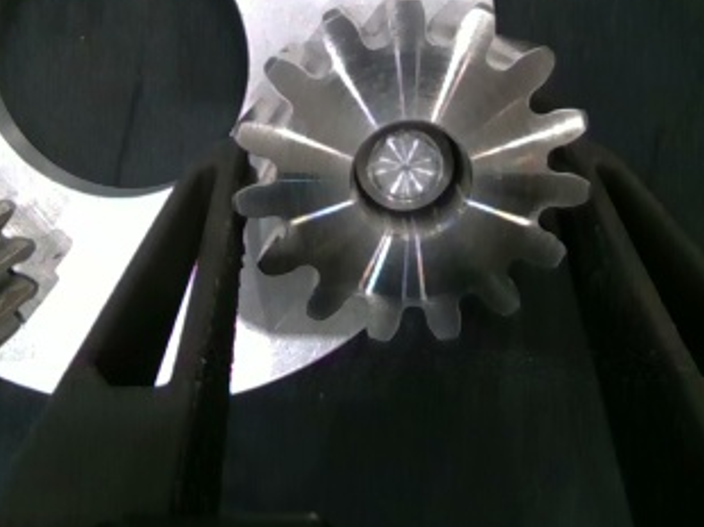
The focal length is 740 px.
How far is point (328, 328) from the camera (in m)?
0.143
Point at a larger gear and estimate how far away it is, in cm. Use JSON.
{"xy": [403, 194], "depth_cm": 10.0}
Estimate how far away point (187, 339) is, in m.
0.083
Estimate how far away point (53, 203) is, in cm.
13.7
